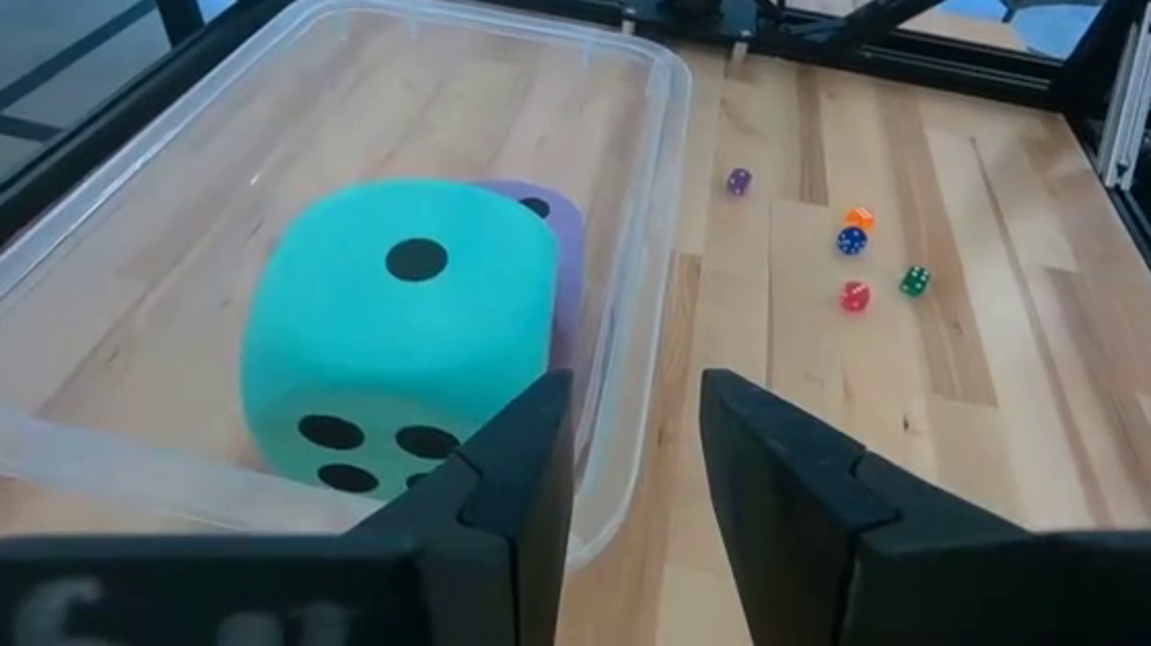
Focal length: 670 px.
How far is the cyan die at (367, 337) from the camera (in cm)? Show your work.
Physical span ≈ 7.9 cm
Endpoints: (244, 334), (551, 343)
Span in pixels = √((551 - 244)² + (343 - 334)²) = 307 px
Depth = focal length × physical span / span in pixels = 670 × 7.9 / 307 = 17.2 cm
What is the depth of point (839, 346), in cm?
39.5
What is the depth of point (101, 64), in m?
2.014
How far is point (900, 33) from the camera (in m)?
0.646
